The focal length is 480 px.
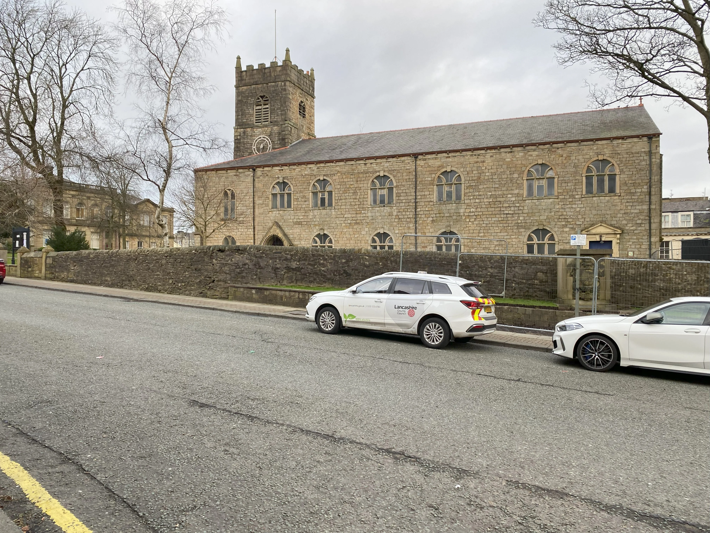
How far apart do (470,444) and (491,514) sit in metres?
1.25

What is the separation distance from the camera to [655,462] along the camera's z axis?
13.9ft

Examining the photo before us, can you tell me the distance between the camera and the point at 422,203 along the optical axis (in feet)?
97.6

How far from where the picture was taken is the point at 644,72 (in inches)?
666

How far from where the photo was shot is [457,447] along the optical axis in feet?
14.5

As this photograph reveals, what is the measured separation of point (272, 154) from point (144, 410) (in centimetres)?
3360

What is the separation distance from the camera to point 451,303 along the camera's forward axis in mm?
9898

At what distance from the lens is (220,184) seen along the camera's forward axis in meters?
34.8

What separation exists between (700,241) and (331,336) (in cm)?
2798

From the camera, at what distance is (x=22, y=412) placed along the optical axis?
16.2ft

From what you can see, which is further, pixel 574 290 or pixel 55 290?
pixel 55 290

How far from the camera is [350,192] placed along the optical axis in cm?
3138

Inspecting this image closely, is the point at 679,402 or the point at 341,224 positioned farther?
the point at 341,224

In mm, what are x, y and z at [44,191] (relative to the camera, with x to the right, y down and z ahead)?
(-16194, -3916, 24844)

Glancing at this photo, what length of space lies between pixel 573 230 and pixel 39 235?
34.6m

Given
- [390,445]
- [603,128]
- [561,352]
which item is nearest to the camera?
[390,445]

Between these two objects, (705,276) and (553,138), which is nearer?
(705,276)

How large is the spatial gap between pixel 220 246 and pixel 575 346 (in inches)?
543

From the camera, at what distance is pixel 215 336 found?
983 cm

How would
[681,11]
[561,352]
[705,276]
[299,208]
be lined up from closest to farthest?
[561,352] < [705,276] < [681,11] < [299,208]

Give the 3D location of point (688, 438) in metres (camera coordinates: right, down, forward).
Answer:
(3.46, 1.79, 4.95)

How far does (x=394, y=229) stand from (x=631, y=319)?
22458 millimetres

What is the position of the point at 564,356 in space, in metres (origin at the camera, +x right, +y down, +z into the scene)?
(3.93, 1.68, 8.94)
